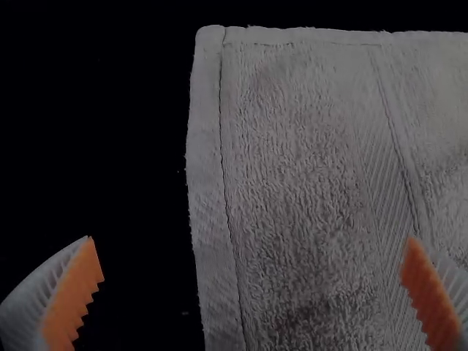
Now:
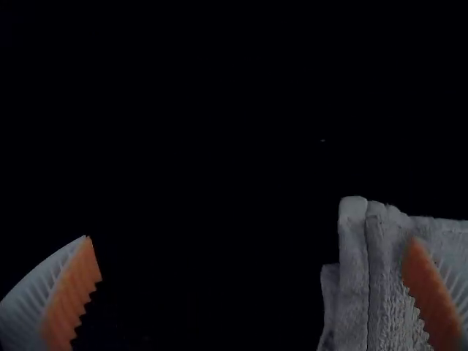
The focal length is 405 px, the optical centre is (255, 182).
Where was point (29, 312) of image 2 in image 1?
on the gripper
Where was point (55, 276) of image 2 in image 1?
on the gripper
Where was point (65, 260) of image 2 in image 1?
on the gripper
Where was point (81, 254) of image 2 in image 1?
on the gripper
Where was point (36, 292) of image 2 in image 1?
on the gripper
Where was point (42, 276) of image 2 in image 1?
on the gripper
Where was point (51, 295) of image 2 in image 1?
on the gripper
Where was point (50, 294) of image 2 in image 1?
on the gripper
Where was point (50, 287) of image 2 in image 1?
on the gripper
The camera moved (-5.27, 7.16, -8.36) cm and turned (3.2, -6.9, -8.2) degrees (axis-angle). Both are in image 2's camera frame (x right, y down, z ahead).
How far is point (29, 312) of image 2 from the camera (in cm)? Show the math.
In image 1: it moves with the camera, so can't triangulate
Depth by eye: about 8.3 cm
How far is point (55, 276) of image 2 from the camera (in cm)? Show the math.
In image 1: it moves with the camera, so can't triangulate
Depth by eye: about 9.7 cm
